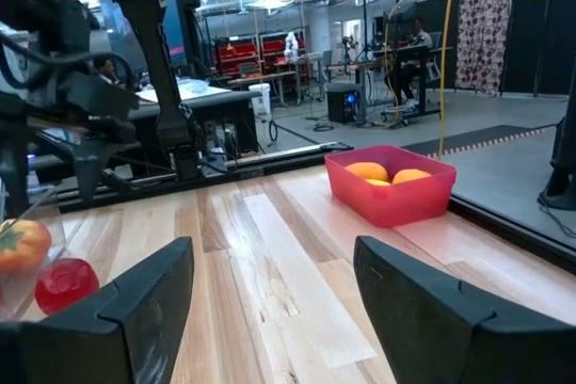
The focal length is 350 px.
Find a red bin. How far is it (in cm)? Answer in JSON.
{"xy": [410, 202], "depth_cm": 46.8}
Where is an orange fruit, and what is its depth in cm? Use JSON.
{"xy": [373, 171], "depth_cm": 57.2}
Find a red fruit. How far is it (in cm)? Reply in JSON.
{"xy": [68, 281], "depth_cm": 37.6}
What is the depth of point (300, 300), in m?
0.368
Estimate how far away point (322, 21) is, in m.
4.923
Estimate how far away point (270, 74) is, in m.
5.052
